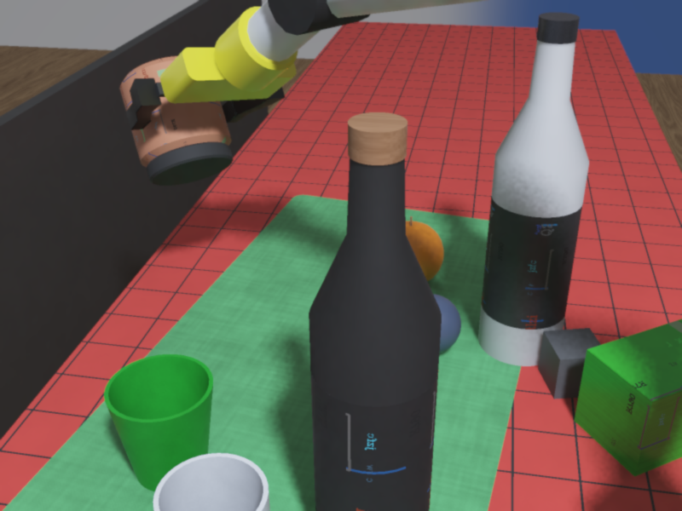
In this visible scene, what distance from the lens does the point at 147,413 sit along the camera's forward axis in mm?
602

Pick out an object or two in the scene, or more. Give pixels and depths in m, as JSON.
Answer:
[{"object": "jar", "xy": [179, 134], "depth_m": 0.680}, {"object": "bottle", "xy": [374, 341], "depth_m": 0.413}, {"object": "cup", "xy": [158, 399], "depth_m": 0.604}]

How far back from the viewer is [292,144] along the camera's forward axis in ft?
3.91

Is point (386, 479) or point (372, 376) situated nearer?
point (372, 376)

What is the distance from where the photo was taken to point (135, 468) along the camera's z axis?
57.2 cm

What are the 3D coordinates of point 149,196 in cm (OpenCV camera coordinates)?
(-33.9, -10.5, 138.2)

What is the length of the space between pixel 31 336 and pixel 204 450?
1.861 ft

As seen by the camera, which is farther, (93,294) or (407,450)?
(93,294)

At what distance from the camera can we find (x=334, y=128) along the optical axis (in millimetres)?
1252

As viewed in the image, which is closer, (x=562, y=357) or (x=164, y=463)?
(x=164, y=463)

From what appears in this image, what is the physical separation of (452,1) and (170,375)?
0.34 meters

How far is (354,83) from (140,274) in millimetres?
736

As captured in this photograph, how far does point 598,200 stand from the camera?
1.01m

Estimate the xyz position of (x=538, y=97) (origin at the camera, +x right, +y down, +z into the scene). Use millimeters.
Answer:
(154, -124, 611)

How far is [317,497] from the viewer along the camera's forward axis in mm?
500

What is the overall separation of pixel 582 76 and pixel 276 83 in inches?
39.21

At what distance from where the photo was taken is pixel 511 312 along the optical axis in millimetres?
682

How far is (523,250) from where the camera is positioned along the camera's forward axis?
2.133ft
